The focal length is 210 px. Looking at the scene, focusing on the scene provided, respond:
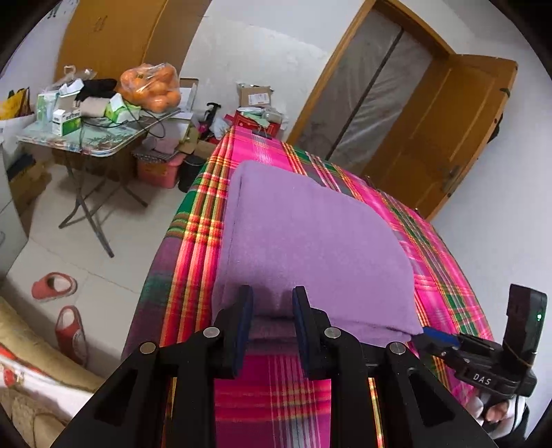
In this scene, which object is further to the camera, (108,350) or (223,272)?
(108,350)

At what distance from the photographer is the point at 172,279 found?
13.8cm

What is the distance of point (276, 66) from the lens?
1107mm

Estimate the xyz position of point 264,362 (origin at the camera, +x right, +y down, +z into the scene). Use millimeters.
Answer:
(-7, 82, 123)

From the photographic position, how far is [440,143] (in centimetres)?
96.0

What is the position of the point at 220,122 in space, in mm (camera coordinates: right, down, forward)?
(-377, -793, 1282)

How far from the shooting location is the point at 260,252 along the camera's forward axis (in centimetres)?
13.5

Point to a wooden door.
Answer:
[449, 138]

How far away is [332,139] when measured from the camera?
1727mm

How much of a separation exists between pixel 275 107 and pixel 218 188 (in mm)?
1382

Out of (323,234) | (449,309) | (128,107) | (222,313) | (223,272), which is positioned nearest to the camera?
(222,313)

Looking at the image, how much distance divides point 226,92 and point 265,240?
60.09 inches

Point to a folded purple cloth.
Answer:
[311,248]

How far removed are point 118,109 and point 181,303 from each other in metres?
0.750

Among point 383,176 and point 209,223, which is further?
point 383,176

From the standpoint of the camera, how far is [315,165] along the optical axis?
44.6cm

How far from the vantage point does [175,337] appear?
0.111 m

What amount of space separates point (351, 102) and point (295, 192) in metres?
1.818

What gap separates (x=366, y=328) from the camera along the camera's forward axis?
0.144 m
